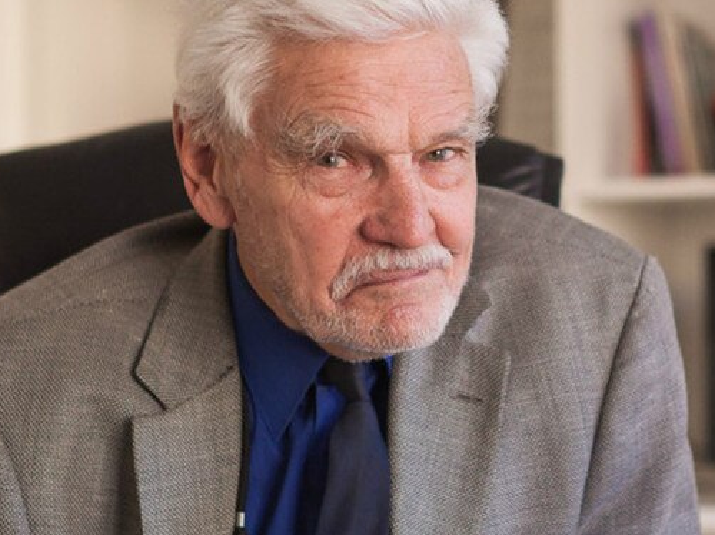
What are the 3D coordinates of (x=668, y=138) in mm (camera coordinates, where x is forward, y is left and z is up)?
(2618, -499, 208)

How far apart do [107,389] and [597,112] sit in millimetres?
1353

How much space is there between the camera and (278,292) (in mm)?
1433

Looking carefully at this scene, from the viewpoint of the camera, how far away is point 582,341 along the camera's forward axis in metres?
1.49

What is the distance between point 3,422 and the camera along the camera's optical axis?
140 cm

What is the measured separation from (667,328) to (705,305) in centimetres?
122

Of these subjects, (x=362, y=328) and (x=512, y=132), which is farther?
(x=512, y=132)

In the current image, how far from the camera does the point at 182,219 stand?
162 centimetres

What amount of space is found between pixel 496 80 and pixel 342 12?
0.68ft

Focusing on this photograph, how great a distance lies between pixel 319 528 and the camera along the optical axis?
1388mm

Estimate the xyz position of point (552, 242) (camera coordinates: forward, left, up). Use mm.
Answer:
(1551, -186, 24)

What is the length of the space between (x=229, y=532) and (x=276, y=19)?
436 mm

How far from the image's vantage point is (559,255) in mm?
1542

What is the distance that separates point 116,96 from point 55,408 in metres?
1.63

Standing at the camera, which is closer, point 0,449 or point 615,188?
point 0,449

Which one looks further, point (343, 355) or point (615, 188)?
point (615, 188)

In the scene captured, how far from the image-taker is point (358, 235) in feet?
4.47

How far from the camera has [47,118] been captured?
2.84 metres

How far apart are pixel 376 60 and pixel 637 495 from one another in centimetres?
46

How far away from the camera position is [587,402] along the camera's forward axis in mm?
1475

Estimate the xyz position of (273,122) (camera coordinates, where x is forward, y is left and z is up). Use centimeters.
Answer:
(139, 7, 12)
